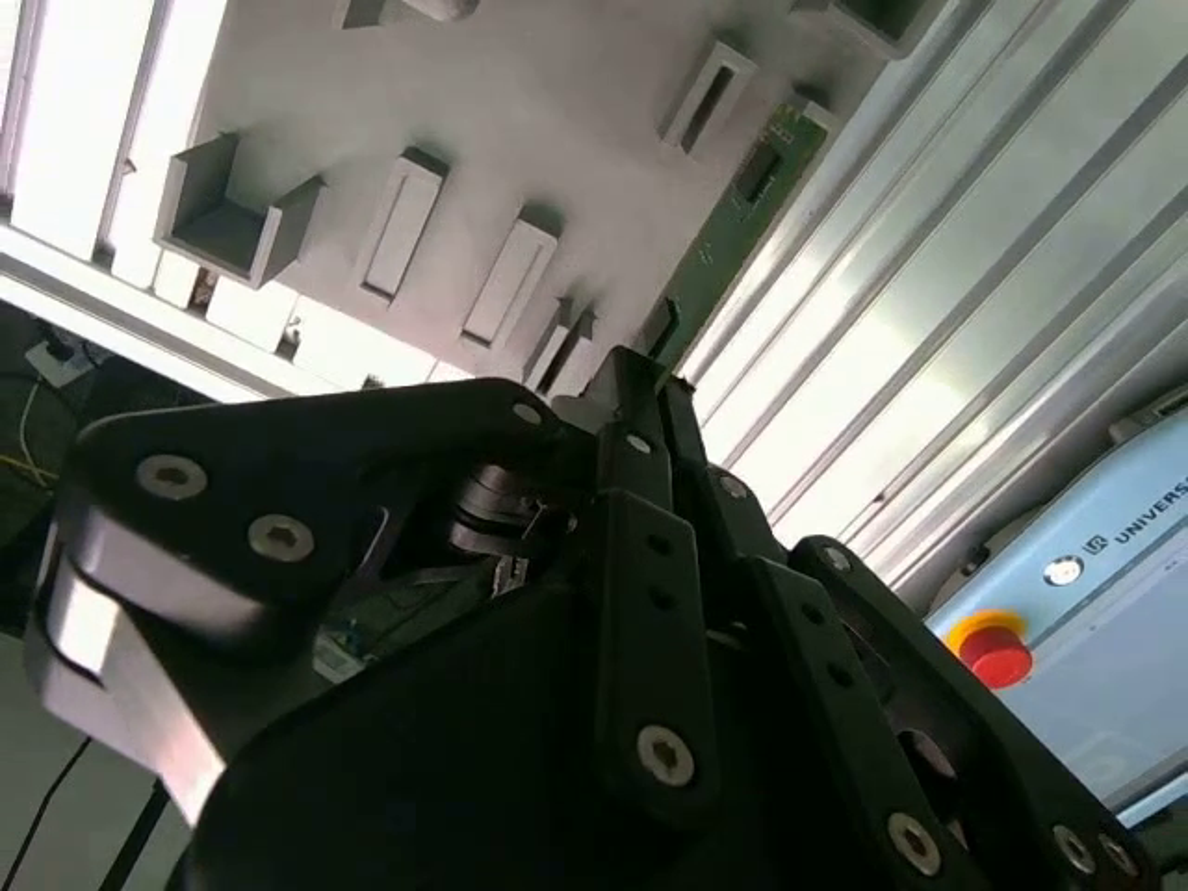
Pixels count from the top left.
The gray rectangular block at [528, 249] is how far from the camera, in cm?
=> 28.0 cm.
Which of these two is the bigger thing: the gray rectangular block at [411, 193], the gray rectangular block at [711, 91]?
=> The gray rectangular block at [411, 193].
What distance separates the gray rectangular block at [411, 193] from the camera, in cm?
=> 27.0 cm.
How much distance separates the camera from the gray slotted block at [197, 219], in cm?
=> 26.4 cm.
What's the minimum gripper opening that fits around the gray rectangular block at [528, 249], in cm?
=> 1.8 cm.
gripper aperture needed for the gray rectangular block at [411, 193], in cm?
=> 1.7 cm.
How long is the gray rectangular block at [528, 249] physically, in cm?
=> 5.4 cm.
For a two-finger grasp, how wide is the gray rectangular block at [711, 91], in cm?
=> 1.7 cm.
